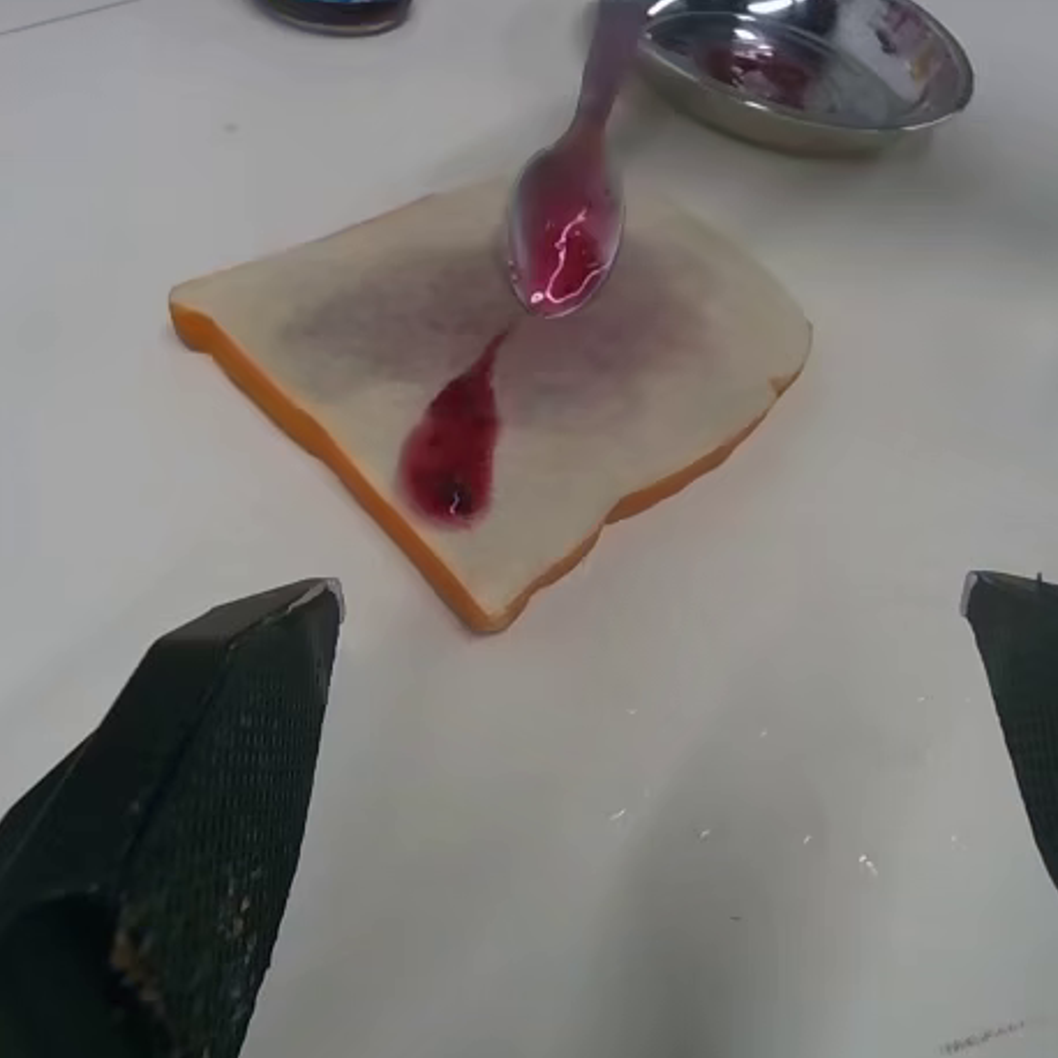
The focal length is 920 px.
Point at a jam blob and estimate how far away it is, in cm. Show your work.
Pixel: (449, 449)
Edges: (418, 420), (496, 429)
Span in the image = sqrt((496 - 418)^2 + (429 - 420)^2) = 79 px
True span: about 1.6 cm
Distance from the camera = focal length * true span / span in the image = 920 * 1.6 / 79 = 18.6 cm
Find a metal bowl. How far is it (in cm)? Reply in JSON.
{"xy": [814, 45], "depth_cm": 35.9}
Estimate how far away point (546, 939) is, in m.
0.145
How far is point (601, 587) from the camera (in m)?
0.189
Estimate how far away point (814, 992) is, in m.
0.149
